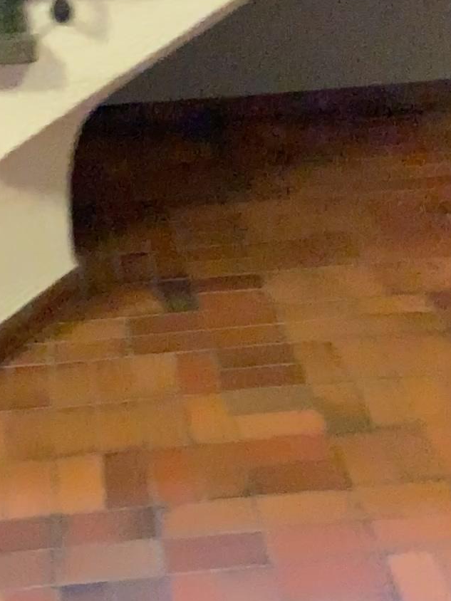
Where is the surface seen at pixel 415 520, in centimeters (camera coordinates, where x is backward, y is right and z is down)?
(-224, 37, 43)

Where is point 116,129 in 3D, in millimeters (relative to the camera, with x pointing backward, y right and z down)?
(-4231, -405, -634)

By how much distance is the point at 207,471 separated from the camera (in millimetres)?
2381

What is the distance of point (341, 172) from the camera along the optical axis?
3.88 m

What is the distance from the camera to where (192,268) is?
3.24 metres

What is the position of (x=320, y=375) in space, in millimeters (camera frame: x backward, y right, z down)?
(-2712, 224, 180)

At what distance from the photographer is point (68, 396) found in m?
2.64

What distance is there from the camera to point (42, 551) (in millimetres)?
2153

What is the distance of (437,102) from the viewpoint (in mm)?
4441

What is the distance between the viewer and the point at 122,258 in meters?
3.30

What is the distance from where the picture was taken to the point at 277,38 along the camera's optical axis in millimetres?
4263

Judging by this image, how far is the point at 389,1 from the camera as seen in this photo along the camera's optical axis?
4292 millimetres
